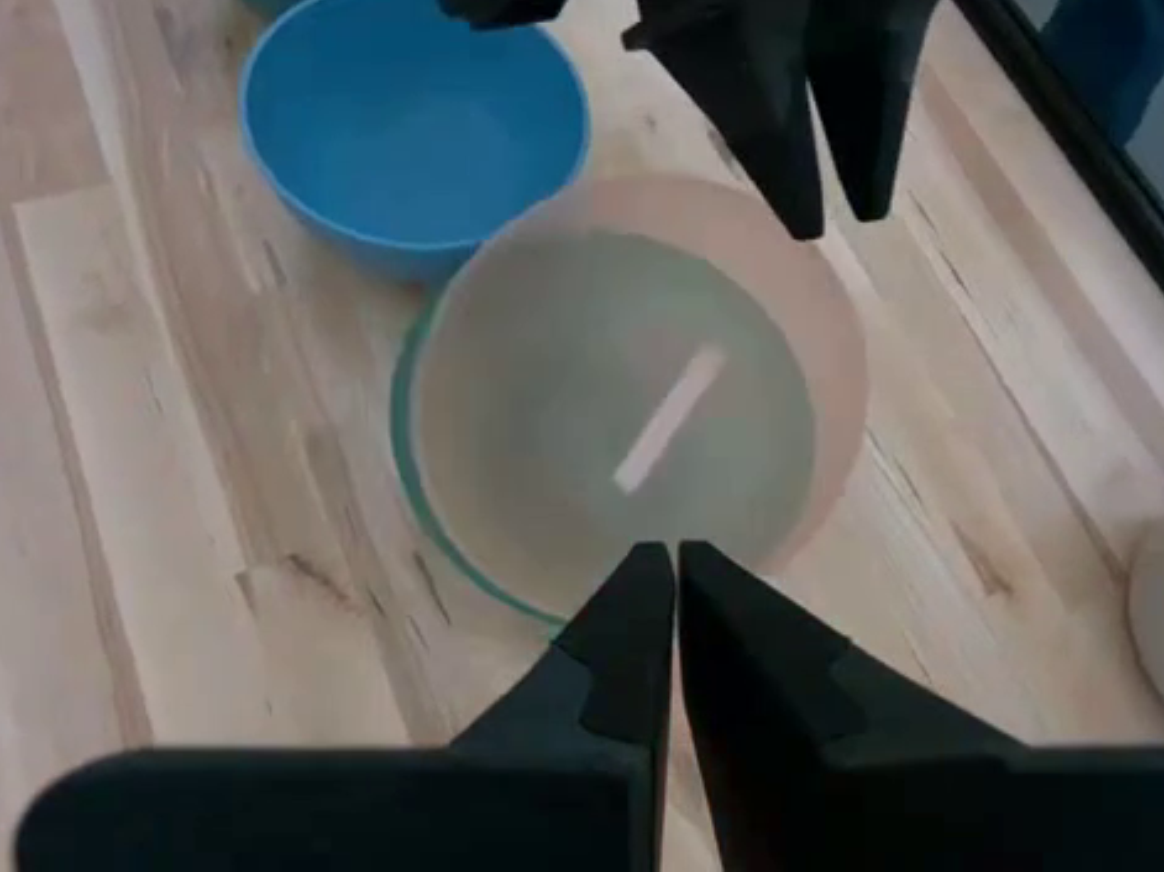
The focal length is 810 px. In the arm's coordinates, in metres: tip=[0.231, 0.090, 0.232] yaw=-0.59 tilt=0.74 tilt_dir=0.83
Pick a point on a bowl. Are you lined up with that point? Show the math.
Bowl: pixel (416, 117)
Going straight down, the gripper lands at: (537, 688)
Gap right in the picture: about -0.071 m
Gap up in the picture: about 0.279 m
Picture right, in the arm's axes = (cos(yaw), sin(yaw)) = (cos(-0.59), sin(-0.59)) = (0.831, -0.556)
Picture up, in the arm's axes = (-sin(yaw), cos(yaw)) = (0.556, 0.831)
Move = gap right * picture right + gap up * picture up = -0.071 * (0.831, -0.556) + 0.279 * (0.556, 0.831) = (0.096, 0.271) m
Goal = tip + move = (0.231, 0.090) + (0.096, 0.271) = (0.327, 0.361) m
Length of the move = sqrt(0.096^2 + 0.271^2) = 0.288 m
Lined up (within 0.02 m)? 0.288 >= 0.02, so no
